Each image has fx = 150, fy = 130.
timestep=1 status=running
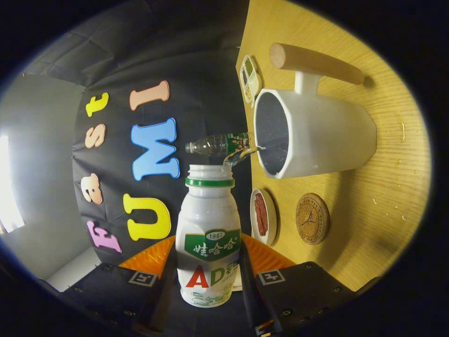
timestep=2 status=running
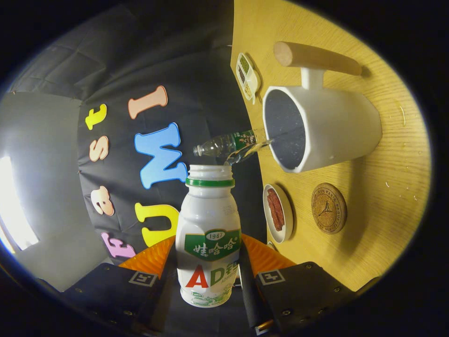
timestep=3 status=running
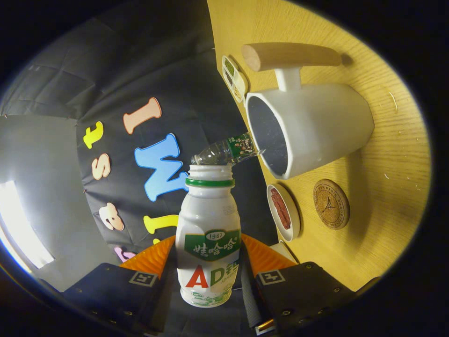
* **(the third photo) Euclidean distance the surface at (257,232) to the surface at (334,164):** 686 mm
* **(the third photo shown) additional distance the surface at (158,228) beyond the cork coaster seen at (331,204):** 610 mm
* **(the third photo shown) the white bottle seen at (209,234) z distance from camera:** 96 mm
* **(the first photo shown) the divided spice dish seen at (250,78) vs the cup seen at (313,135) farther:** the divided spice dish
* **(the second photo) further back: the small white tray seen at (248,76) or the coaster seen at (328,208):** the small white tray
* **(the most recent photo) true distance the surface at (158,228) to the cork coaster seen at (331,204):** 881 mm
